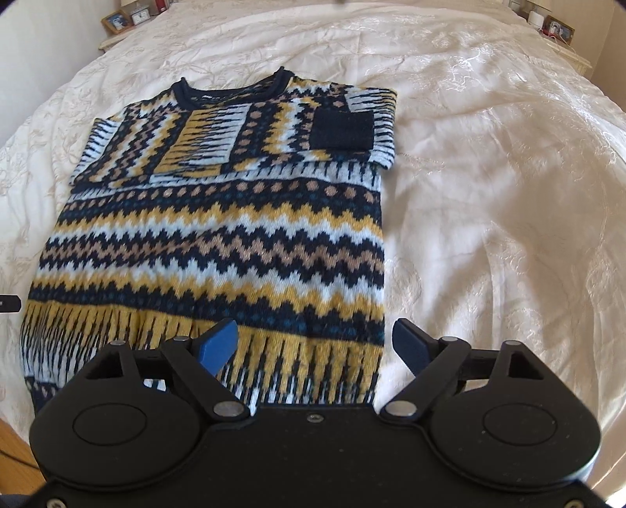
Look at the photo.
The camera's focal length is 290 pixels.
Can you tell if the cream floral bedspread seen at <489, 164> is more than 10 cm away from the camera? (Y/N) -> Y
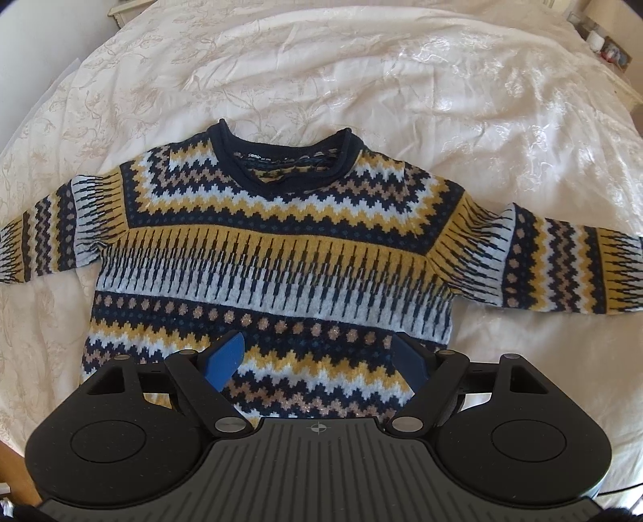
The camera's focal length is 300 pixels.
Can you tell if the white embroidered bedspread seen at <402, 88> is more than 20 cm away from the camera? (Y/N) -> Y
